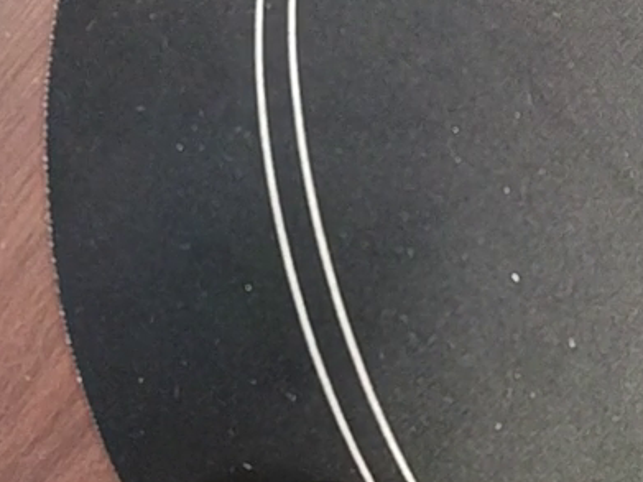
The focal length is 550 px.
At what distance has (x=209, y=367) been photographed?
97 mm

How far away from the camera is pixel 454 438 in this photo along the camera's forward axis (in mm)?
92

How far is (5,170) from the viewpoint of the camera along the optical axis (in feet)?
0.350

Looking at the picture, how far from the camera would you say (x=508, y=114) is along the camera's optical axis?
3.74 inches

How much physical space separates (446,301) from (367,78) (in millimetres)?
42

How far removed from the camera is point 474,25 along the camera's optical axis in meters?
0.097

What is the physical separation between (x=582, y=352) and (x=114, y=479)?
0.308 feet

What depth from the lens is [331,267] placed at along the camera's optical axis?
0.096 metres

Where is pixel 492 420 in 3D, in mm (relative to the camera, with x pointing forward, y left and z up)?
(91, -30, -31)

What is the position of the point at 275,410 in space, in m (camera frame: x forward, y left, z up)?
(0.095, 0.008, -0.030)

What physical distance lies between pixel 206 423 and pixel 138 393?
0.014 meters

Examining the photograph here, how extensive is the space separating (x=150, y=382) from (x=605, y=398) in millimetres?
85

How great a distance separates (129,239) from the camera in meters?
0.100

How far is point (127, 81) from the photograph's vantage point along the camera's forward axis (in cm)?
10.3

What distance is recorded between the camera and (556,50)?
3.74 inches

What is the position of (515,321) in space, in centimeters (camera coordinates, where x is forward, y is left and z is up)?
(9.2, -3.4, -1.4)

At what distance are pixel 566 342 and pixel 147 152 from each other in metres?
0.085
